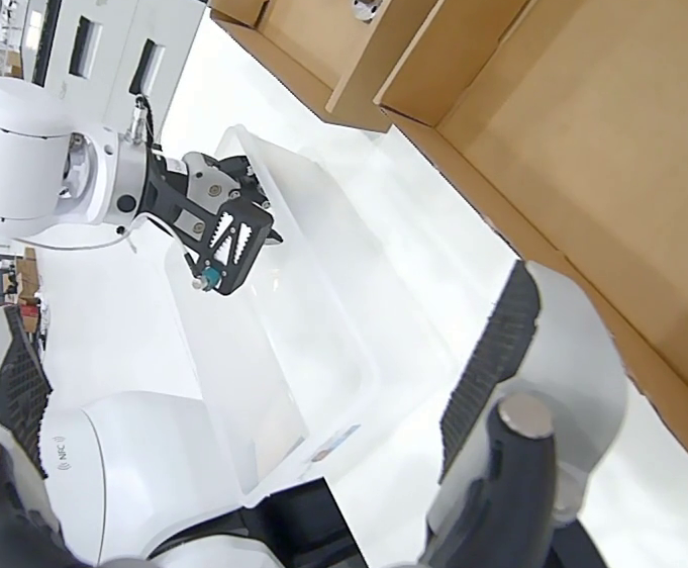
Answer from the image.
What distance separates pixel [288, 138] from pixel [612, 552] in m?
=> 0.468
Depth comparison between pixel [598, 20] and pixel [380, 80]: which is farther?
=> pixel [380, 80]
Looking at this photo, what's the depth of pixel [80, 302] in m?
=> 3.204
